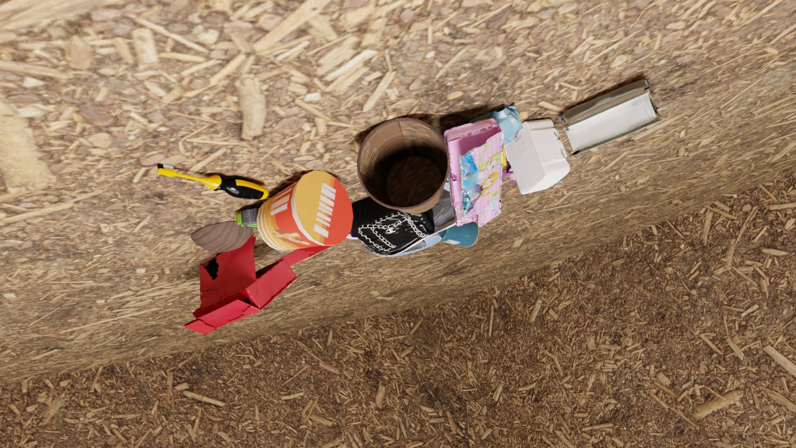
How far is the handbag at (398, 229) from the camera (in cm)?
112.6
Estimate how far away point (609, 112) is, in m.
0.929
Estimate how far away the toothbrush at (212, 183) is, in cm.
83.5
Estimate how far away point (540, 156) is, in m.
0.938
